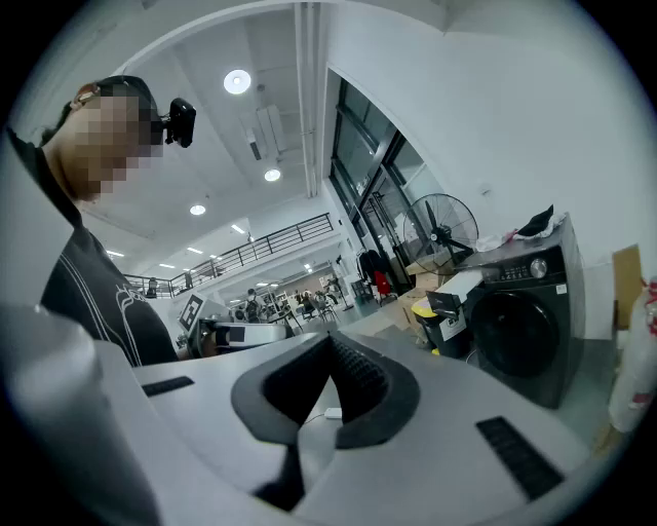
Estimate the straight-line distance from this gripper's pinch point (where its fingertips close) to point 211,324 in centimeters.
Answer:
17.4

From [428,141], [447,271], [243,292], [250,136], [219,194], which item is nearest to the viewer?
[428,141]

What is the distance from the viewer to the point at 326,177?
5507 millimetres

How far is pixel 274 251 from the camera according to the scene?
238.98 inches

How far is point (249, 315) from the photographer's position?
11.596ft

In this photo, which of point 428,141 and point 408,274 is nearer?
point 428,141

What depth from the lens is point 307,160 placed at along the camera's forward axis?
4626 mm

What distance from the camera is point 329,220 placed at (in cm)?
619.4

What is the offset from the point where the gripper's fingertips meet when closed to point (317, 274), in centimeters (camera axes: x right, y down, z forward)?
(-45.0, 65.4, 593.6)

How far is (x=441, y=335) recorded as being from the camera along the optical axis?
3.345 ft

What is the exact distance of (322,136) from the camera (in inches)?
141.55

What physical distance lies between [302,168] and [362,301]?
16.792 ft

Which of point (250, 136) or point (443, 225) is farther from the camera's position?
point (250, 136)

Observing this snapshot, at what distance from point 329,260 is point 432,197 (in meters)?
5.093

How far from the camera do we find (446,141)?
3.398 feet

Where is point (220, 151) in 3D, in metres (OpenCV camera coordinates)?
(-2.917, -2.817, 3.155)

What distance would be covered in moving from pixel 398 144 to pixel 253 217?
5.988 m

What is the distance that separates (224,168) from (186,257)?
14.230 feet

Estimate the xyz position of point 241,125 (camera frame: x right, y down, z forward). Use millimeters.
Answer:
(-2135, -3195, 2798)

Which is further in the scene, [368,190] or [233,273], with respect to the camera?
[233,273]

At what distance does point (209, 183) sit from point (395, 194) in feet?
17.275

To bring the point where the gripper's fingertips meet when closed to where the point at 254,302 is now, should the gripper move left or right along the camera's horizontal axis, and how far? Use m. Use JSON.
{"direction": "left", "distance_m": 1.920}

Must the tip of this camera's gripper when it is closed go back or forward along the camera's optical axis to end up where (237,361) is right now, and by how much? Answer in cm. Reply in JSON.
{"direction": "back", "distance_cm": 5.0}

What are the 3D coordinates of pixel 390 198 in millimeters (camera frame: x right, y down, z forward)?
(1238, -1174, 2906)

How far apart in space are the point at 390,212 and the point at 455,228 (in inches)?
81.00

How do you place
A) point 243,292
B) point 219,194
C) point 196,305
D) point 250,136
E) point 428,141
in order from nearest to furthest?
point 196,305 → point 428,141 → point 250,136 → point 219,194 → point 243,292

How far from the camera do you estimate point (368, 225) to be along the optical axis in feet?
13.816
